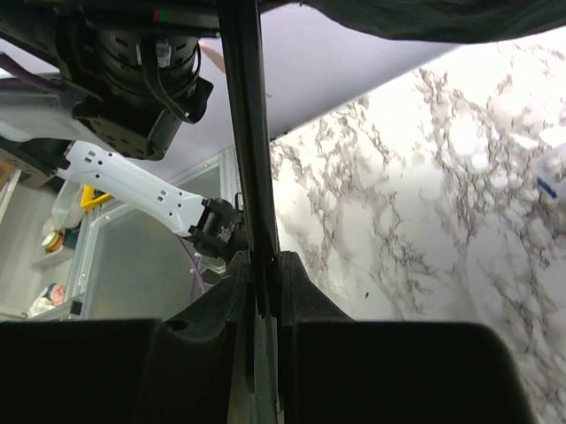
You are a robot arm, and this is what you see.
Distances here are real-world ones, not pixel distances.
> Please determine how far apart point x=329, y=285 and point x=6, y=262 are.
The direct distance between point x=329, y=285 and point x=6, y=262 works out to 247 centimeters.
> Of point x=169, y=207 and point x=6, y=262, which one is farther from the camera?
Between point x=169, y=207 and point x=6, y=262, the one that lies farther from the camera is point x=6, y=262.
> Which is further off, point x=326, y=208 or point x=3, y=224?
Given point x=326, y=208 and point x=3, y=224, the farther one from the lens is point x=3, y=224.
